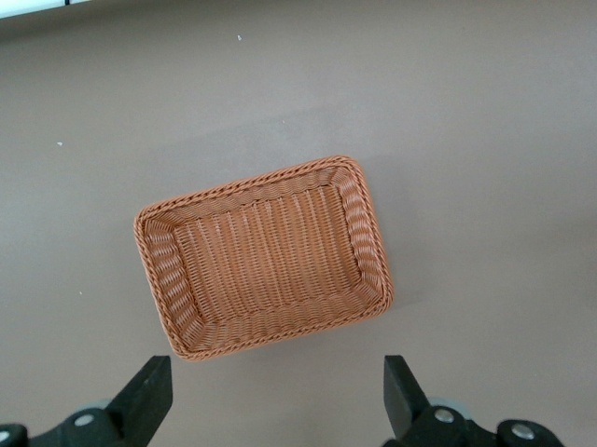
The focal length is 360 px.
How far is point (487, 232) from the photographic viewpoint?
1.905 ft

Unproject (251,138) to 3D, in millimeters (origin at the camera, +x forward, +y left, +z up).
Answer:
(566, 78, 140)

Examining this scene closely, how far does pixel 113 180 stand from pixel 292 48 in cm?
34.9

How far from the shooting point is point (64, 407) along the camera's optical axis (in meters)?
0.608

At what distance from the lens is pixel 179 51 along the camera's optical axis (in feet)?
1.812

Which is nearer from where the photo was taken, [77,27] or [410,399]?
[410,399]

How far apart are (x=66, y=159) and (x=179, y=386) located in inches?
16.23

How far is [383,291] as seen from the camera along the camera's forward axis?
52.4 centimetres

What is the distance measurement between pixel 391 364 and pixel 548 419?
26.34 inches

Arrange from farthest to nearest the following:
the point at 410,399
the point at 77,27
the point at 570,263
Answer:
the point at 570,263
the point at 77,27
the point at 410,399

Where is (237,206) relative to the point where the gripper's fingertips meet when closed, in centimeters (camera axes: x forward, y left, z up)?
(39.9, 8.9, 9.5)

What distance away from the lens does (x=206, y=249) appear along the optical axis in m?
0.577

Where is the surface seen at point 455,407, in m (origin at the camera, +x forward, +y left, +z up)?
(0.607, -0.261, -0.305)

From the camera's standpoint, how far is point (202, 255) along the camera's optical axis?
0.578m

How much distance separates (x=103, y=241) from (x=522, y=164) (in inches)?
26.93

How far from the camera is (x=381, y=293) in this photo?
0.526 m

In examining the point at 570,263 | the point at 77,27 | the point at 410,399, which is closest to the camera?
the point at 410,399

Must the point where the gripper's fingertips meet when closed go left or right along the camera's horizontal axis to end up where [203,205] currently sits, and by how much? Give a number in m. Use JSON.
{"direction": "left", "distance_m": 0.134}

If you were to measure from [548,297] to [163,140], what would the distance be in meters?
0.675

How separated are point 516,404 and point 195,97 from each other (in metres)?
0.733

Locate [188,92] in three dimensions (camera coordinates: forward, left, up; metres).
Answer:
(0.558, 0.175, 0.210)

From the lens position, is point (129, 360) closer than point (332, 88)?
No

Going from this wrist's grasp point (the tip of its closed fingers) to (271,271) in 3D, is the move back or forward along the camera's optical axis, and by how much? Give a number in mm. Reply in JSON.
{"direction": "forward", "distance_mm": 419}

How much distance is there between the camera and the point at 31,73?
1.822 ft

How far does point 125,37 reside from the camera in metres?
0.550

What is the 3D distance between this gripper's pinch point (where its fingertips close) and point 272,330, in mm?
397

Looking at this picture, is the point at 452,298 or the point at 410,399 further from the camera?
the point at 452,298
